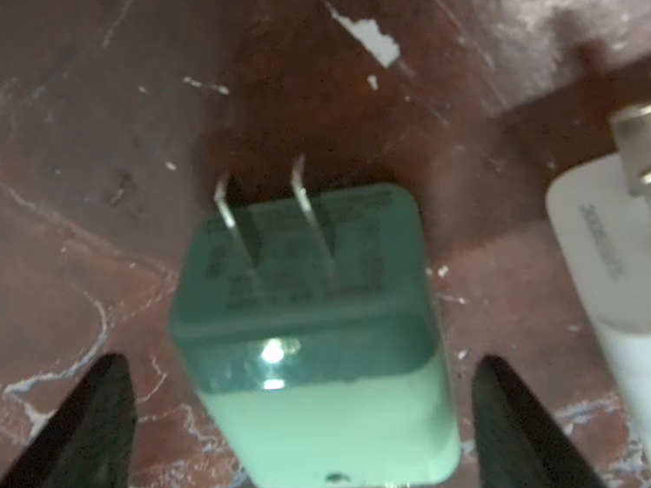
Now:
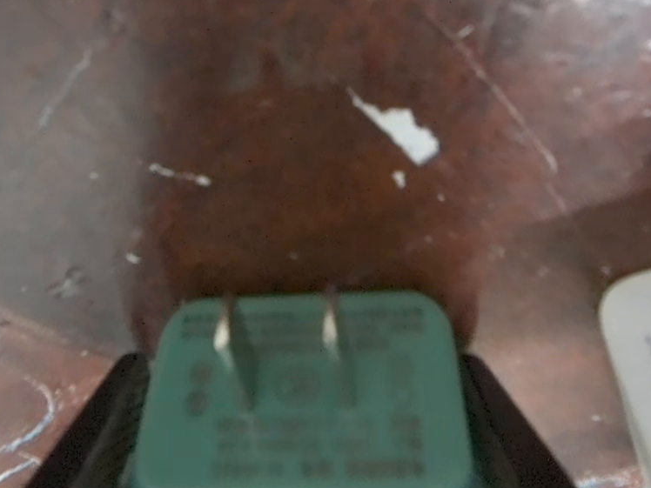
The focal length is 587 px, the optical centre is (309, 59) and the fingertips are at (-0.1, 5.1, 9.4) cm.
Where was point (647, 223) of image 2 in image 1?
[577, 116]
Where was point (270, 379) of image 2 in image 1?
[270, 248]
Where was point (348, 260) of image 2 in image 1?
[340, 161]
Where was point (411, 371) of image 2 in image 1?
[378, 230]
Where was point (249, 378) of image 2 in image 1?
[254, 249]
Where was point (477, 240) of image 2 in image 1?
[440, 137]
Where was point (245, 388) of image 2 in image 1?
[251, 255]
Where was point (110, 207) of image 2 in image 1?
[154, 118]
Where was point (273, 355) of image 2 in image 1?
[273, 233]
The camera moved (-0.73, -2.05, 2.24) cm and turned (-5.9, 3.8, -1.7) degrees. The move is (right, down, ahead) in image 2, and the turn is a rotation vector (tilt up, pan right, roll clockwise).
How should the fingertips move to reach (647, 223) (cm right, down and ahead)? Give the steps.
In image 1: (577, 116)
Lens distortion: small
Without the rotation = (577, 116) rotated by (5.9, -3.8, 1.7) degrees = (529, 62)
Shift in y = 62 − 223 = -161 px
Pixels from centre = 62 − 59 = 3 px
Depth = (focal length × move down − pixels from centre × move ahead) ÷ shift = (587 × (-2.05) − 3 × 2.24) ÷ (-161) = (-1203.35 − 6.72) ÷ (-161) = -1210.07 ÷ (-161) = 7.5 cm
Right of the camera = (x − centre x) × depth ÷ focal length = (647 − 309) × 7.5 ÷ 587 = 4.3 cm
Down from the camera = (y − centre y) × depth ÷ focal length = (223 − 59) × 7.5 ÷ 587 = 2.1 cm
Offset = (right, down, depth) − fingertips = (4.3, 2.1, 7.5) − (-0.1, 5.1, 9.4) = (4.4, -3.0, -1.9) cm
Between the fingers? no
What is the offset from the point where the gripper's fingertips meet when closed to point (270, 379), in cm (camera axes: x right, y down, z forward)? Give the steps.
In image 1: (270, 248)
Lens distortion: small
Without the rotation = (270, 248) rotated by (5.9, -3.8, 1.7) degrees = (228, 182)
Shift in y = 182 − 379 = -197 px
Pixels from centre = 182 − 59 = 123 px
Depth = (focal length × move down − pixels from centre × move ahead) ÷ shift = (587 × (-2.05) − 123 × 2.24) ÷ (-197) = (-1203.35 − 275.52) ÷ (-197) = -1478.87 ÷ (-197) = 7.5 cm
Right of the camera ≈ -0.5 cm
Down from the camera ≈ 3.8 cm
Offset = (right, down, depth) − fingertips = (-0.5, 3.8, 7.5) − (-0.1, 5.1, 9.4) = (-0.4, -1.3, -1.9) cm
Between the fingers? no
